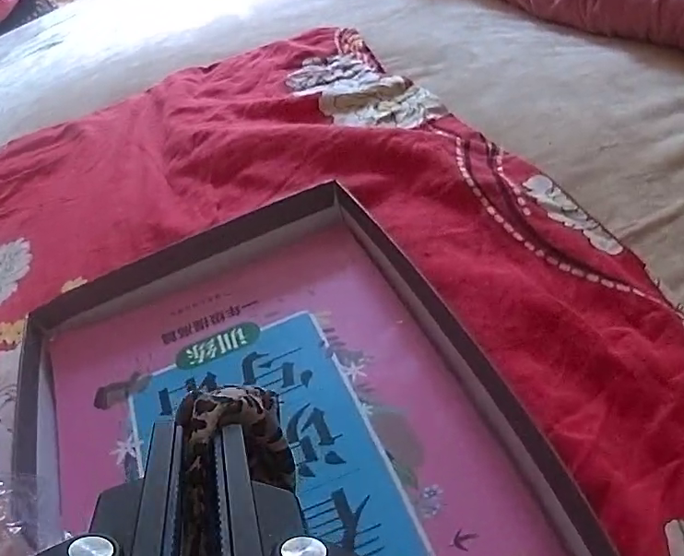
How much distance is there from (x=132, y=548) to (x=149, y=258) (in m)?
0.292

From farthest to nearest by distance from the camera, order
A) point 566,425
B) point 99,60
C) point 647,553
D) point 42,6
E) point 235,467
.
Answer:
point 42,6 > point 99,60 > point 566,425 > point 647,553 > point 235,467

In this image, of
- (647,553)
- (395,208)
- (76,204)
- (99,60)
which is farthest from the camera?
(99,60)

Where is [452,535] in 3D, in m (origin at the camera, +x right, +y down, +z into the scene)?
(0.050, 0.103, 0.215)

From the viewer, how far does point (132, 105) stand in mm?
639

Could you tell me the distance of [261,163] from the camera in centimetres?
44.3

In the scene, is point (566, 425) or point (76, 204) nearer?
point (566, 425)

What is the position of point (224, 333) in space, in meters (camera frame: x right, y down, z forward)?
(-0.068, 0.032, 0.323)

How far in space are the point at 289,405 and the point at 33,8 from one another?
1.954m

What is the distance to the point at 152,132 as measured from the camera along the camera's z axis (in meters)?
0.563

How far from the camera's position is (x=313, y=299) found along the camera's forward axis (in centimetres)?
33.0

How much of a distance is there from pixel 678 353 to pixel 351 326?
0.175 m

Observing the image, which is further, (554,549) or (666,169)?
(666,169)

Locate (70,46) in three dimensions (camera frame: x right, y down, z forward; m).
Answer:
(-0.555, -0.507, 1.046)

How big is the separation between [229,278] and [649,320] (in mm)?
251

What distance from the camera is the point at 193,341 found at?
1.061 ft

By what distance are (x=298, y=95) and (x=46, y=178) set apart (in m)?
0.292

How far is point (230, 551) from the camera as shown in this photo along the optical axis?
0.078 m

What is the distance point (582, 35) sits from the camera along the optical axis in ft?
1.803

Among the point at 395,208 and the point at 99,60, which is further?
the point at 99,60

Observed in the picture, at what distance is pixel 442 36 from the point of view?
61.1 cm

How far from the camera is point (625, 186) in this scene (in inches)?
13.74

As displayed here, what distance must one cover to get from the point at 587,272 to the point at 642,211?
8.1cm
